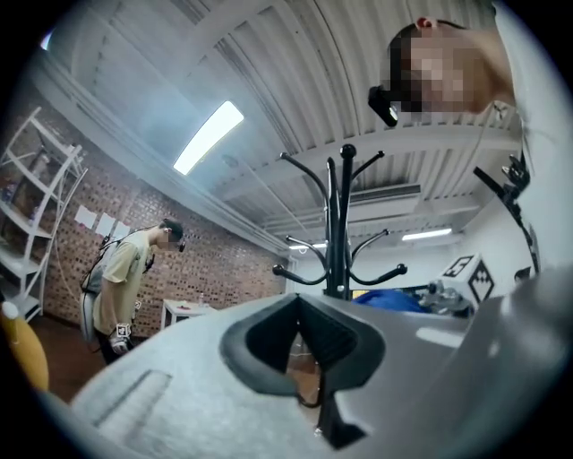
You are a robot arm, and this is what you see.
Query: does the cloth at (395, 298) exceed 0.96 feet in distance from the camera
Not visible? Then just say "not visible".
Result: no
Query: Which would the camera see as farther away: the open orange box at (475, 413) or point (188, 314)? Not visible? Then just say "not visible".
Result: not visible
